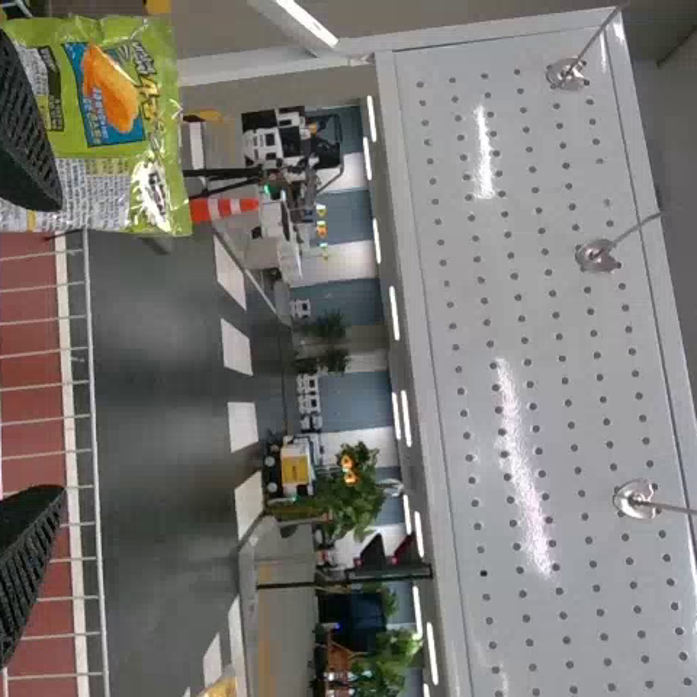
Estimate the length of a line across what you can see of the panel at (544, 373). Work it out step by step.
Actual size ≈ 19.7 cm
Opposite edges: (415, 396), (683, 349)
Size in pixels = sqrt((683 - 415)^2 + (396 - 349)^2) = 272 px
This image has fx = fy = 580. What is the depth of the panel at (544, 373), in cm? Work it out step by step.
Depth = focal length * actual size / size in pixels = 580 * 19.7 / 272 = 42.0 cm
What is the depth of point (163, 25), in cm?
44.6
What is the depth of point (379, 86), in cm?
45.0
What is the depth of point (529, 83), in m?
0.440
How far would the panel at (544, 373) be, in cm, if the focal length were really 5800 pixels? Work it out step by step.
Depth = focal length * actual size / size in pixels = 5800 * 19.7 / 272 = 420.1 cm
